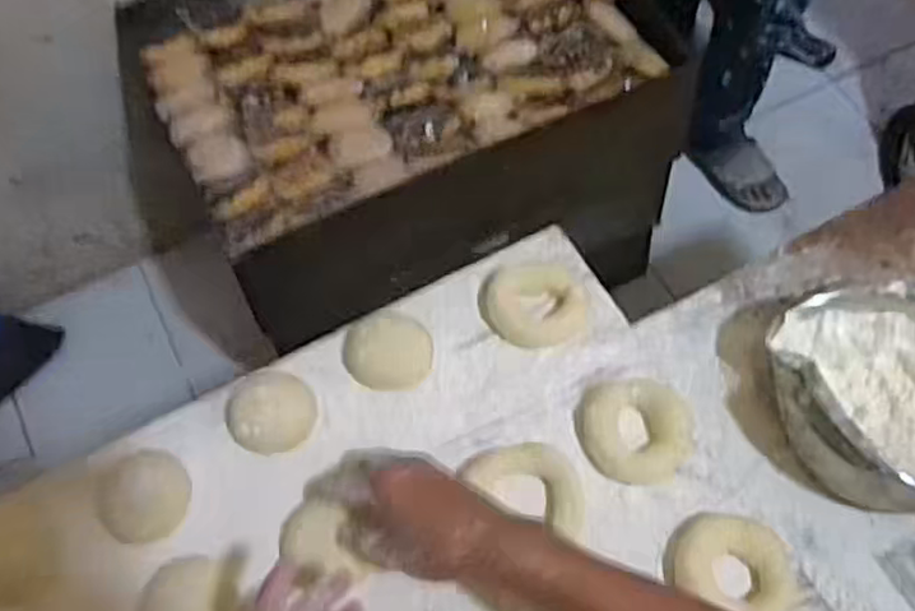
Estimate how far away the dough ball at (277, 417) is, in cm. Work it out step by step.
Edges: (224, 412), (318, 412)
Physical size ≈ 6.6 cm
Apparent size = 318 − 224 = 94 px
Focal length ≈ 830 px
Distance from the camera = focal length × physical size / apparent size = 830 × 6.6 / 94 = 58.3 cm
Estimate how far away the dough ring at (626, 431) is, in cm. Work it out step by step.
Edges: (575, 431), (692, 431)
Physical size ≈ 8.2 cm
Apparent size = 692 − 575 = 117 px
Distance from the camera = focal length × physical size / apparent size = 830 × 8.2 / 117 = 58.2 cm
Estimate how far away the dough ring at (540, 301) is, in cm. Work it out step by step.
Edges: (479, 306), (589, 306)
Physical size ≈ 8.2 cm
Apparent size = 589 − 479 = 110 px
Distance from the camera = focal length × physical size / apparent size = 830 × 8.2 / 110 = 61.9 cm
